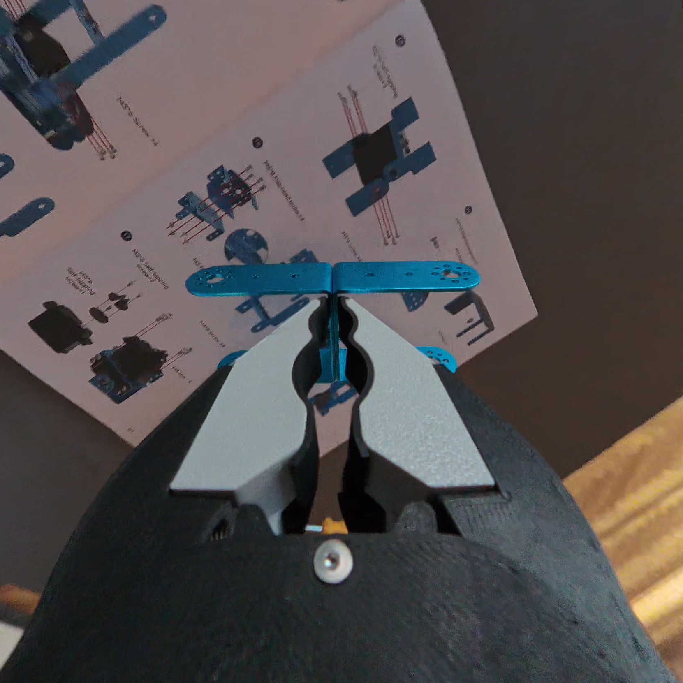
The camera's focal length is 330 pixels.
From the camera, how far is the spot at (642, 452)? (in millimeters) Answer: It's 2279mm away.
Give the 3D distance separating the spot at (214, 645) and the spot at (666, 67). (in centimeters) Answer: Around 33.2cm, point to point.
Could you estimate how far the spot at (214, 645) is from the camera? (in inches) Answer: That's 1.7in.
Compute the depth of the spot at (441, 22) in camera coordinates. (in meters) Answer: It's roughly 0.165m from the lens.
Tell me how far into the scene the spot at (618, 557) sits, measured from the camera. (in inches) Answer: 108.7in, roughly.
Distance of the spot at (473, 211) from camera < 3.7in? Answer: Nope.
